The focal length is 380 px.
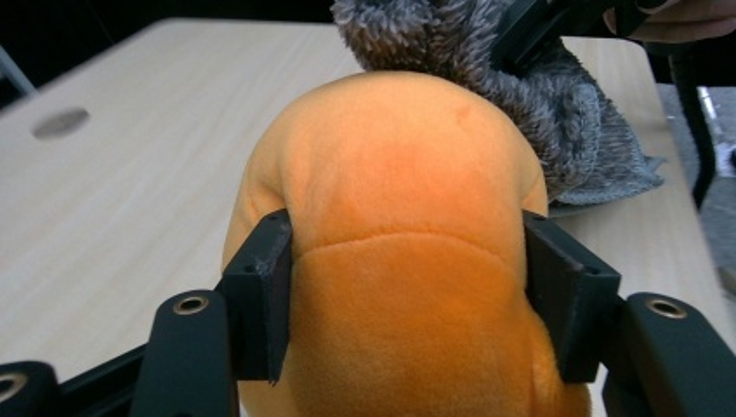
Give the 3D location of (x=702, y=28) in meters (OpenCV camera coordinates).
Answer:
(0.153, -0.082, 0.172)

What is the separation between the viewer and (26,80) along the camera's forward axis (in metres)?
1.613

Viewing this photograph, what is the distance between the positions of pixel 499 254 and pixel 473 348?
19 millimetres

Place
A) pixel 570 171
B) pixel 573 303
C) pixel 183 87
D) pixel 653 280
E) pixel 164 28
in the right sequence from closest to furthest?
pixel 573 303 < pixel 570 171 < pixel 653 280 < pixel 183 87 < pixel 164 28

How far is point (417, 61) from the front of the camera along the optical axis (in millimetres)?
125

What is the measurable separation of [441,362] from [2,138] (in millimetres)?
466

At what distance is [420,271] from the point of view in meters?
0.075

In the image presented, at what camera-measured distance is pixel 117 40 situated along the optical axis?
1.289 m

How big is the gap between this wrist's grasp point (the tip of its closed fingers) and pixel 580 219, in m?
0.161

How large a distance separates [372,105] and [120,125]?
0.355 metres

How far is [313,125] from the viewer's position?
8.6 cm

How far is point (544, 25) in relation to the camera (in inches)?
5.27

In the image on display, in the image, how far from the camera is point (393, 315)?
75 millimetres

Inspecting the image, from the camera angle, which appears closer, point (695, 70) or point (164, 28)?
point (695, 70)

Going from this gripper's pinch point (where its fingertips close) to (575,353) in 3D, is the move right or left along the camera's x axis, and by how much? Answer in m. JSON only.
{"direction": "right", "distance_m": 0.030}

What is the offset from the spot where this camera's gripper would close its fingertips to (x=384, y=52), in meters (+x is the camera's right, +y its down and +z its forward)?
(-0.004, -0.058, 0.009)

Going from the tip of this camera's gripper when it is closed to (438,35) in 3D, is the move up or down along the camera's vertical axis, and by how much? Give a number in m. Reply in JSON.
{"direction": "up", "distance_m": 0.063}

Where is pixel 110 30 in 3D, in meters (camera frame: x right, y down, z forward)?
(-0.878, -0.607, 1.271)

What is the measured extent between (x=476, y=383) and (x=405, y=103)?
0.195 ft

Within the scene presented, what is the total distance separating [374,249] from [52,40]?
1905 millimetres

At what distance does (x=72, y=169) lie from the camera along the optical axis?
12.15 inches

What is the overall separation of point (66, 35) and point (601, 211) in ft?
5.900

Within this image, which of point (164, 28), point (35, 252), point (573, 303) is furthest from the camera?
point (164, 28)

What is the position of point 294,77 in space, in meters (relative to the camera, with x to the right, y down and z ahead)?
(-0.075, -0.133, 0.379)

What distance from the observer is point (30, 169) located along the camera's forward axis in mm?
314

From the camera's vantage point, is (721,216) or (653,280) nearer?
(653,280)

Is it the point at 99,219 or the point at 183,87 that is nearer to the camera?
the point at 99,219
